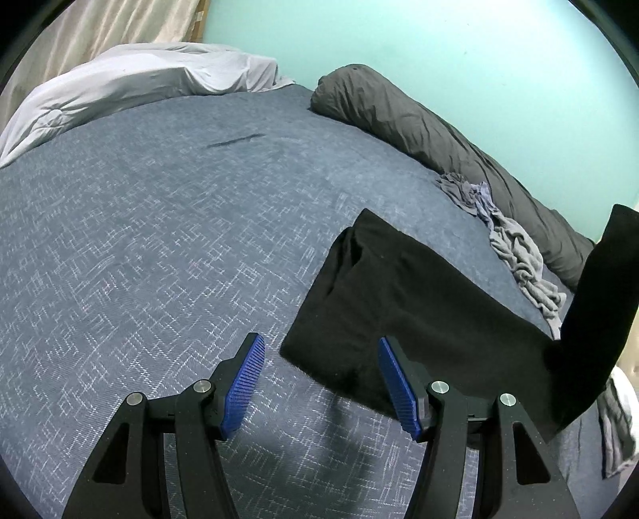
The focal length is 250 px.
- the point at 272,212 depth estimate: 28.2 cm
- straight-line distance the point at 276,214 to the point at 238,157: 15.8 cm
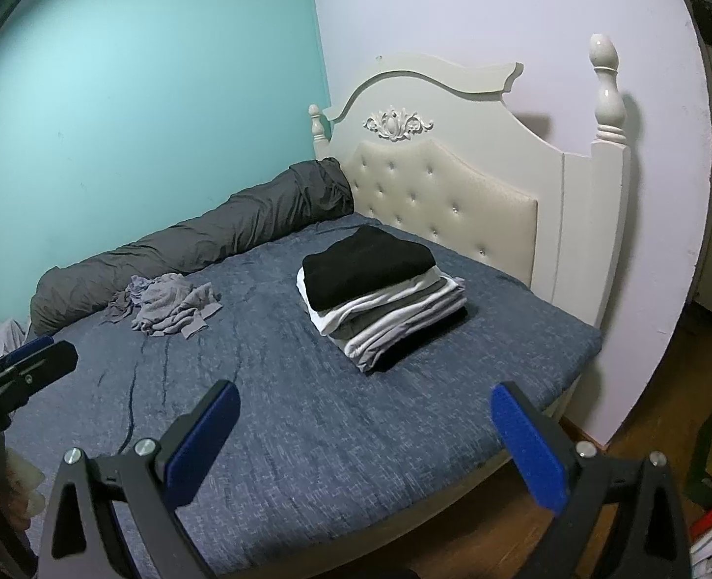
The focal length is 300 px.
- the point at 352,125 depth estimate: 110.1 cm
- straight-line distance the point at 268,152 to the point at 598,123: 143.8 cm
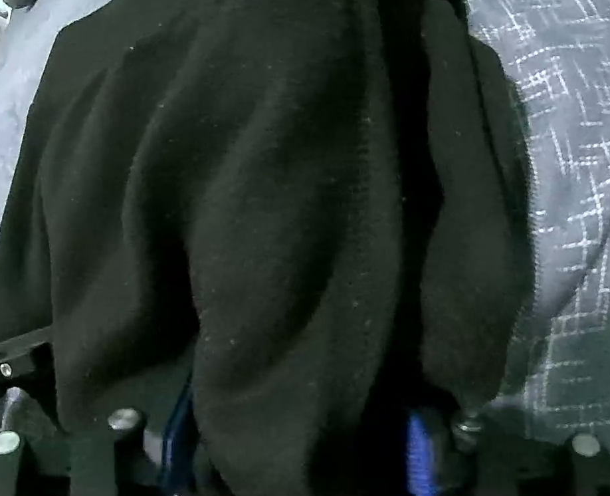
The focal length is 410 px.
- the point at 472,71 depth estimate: 11.1 cm
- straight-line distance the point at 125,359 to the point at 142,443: 4.1 cm
